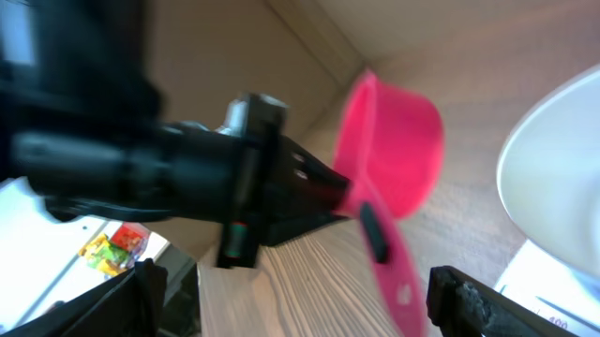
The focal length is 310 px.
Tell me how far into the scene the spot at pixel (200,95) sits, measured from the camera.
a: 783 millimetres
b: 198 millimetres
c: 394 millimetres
a
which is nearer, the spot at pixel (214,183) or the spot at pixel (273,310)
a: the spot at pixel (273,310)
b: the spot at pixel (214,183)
b
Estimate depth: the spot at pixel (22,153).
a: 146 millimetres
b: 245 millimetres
a
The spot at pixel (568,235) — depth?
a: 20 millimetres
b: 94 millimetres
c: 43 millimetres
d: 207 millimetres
d
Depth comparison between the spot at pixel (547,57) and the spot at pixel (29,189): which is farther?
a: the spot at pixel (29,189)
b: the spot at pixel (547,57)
b
